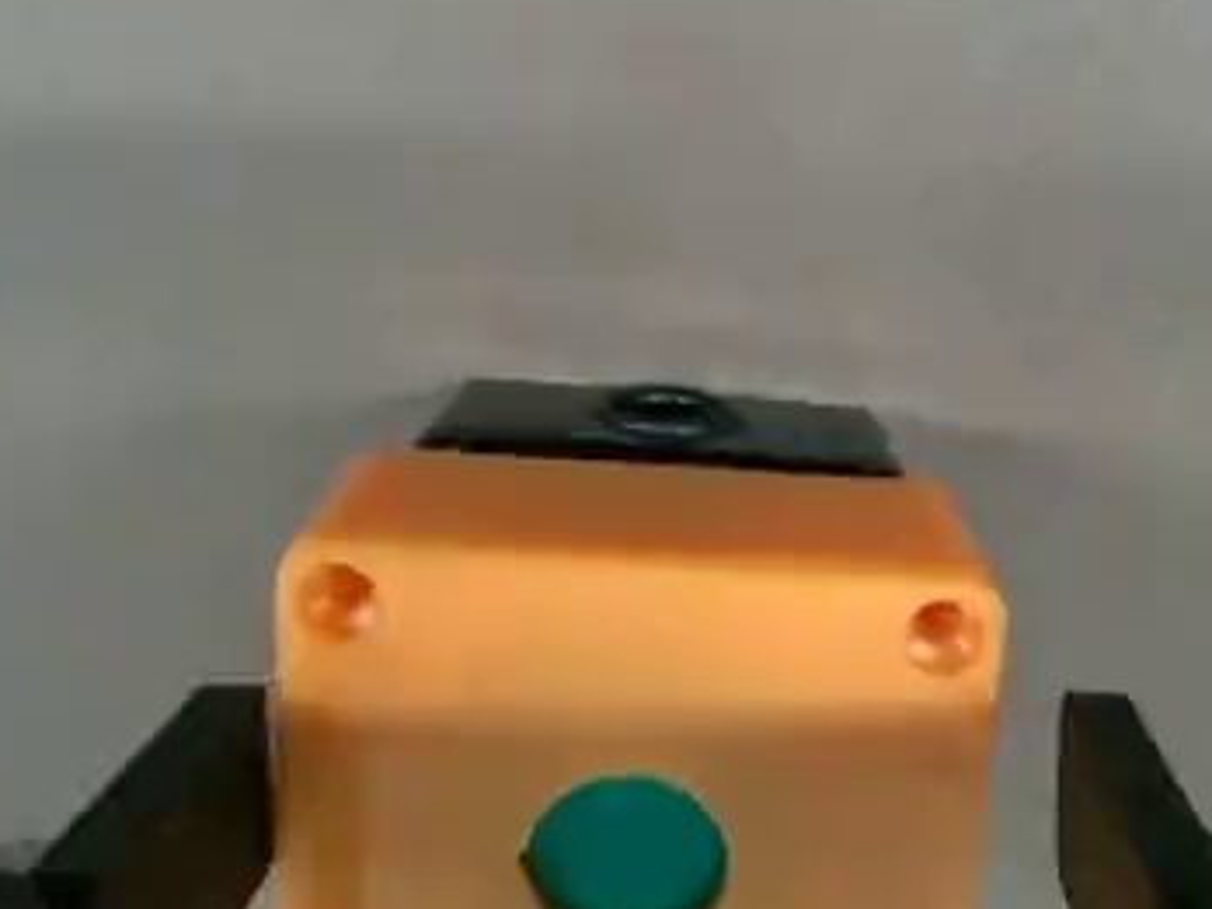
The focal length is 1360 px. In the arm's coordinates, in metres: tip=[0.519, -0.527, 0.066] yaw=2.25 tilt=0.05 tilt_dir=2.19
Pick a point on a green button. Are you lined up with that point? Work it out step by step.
Green button: pixel (625, 855)
Where the gripper would land: (672, 711)
Error right in the picture ≈ -0.005 m
Error up in the picture ≈ -0.005 m
Picture right, in the arm's axes = (cos(yaw), sin(yaw)) = (cos(2.25), sin(2.25)) = (-0.628, 0.778)
Picture up, in the arm's axes = (-sin(yaw), cos(yaw)) = (-0.778, -0.628)
Move = error right × picture right + error up × picture up = -0.005 × (-0.628, 0.778) + (-0.005) × (-0.778, -0.628) = (0.007, -0.001) m
Target = tip + move = (0.519, -0.527) + (0.007, -0.001) = (0.526, -0.528) m
Length of the move = √(0.007² + (-0.001)²) = 0.007 m
Lined up (within 0.02 m)? 0.007 < 0.02, so yes
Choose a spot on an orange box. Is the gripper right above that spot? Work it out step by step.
Orange box: pixel (503, 628)
Where the gripper would land: (672, 711)
Error right in the picture ≈ -0.016 m
Error up in the picture ≈ 0.018 m
Picture right, in the arm's axes = (cos(yaw), sin(yaw)) = (cos(2.25), sin(2.25)) = (-0.628, 0.778)
Picture up, in the arm's axes = (-sin(yaw), cos(yaw)) = (-0.778, -0.628)
Move = error right × picture right + error up × picture up = -0.016 × (-0.628, 0.778) + 0.018 × (-0.778, -0.628) = (-0.004, -0.024) m
Target = tip + move = (0.519, -0.527) + (-0.004, -0.024) = (0.515, -0.551) m
Length of the move = √((-0.004)² + (-0.024)²) = 0.024 m
Lined up (within 0.02 m)? 0.024 ≥ 0.02, so no
